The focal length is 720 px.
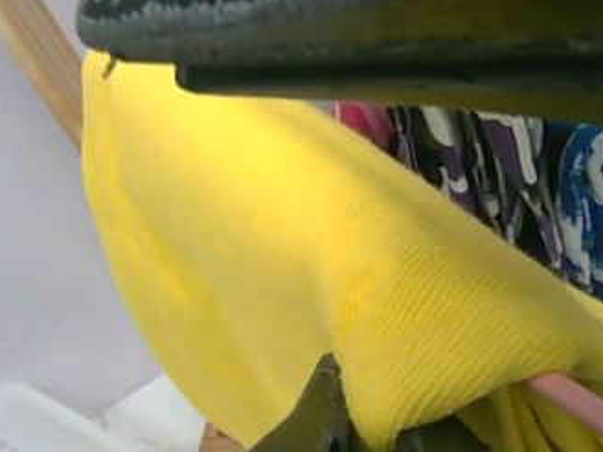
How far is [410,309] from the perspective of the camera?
0.11 meters

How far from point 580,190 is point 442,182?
0.264 ft

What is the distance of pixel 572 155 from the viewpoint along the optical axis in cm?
38.8

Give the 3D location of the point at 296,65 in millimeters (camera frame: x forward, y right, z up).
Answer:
(66, 0, 14)

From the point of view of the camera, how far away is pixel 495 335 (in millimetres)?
103

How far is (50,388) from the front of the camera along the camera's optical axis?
803 millimetres

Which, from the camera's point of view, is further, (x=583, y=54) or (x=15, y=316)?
(x=15, y=316)

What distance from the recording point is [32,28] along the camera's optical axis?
532mm

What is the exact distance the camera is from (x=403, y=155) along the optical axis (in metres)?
0.42

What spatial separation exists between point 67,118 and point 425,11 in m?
0.54

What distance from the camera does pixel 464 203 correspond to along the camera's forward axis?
420 millimetres

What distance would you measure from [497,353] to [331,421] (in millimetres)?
26

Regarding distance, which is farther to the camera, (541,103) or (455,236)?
(455,236)

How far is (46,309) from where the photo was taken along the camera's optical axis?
76.2cm

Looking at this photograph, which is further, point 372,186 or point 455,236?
point 372,186

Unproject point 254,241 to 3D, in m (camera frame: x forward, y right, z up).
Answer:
(0.167, -0.010, -0.004)

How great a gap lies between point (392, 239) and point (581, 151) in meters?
0.29

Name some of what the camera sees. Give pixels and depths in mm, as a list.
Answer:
- yellow trousers [339,276]: 128 mm
